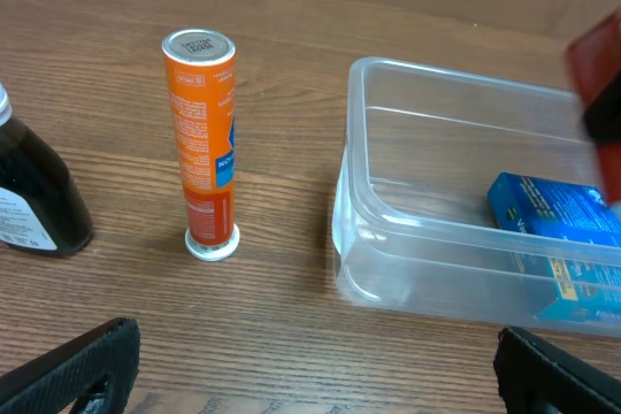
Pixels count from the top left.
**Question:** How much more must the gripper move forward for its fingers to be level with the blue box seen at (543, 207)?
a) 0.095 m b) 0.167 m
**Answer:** b

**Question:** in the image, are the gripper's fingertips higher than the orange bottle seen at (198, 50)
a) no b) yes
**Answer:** a

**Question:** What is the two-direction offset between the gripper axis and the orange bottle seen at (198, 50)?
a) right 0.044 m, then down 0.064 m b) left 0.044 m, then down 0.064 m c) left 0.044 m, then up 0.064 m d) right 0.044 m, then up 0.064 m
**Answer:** c

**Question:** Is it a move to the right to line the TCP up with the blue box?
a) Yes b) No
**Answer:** a

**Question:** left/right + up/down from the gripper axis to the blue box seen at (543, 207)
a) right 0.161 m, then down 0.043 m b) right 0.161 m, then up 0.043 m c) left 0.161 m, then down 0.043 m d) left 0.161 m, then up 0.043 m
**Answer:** a

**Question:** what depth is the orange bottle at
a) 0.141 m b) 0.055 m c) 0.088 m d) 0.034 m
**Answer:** a

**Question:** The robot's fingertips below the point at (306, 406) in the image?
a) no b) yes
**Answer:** a

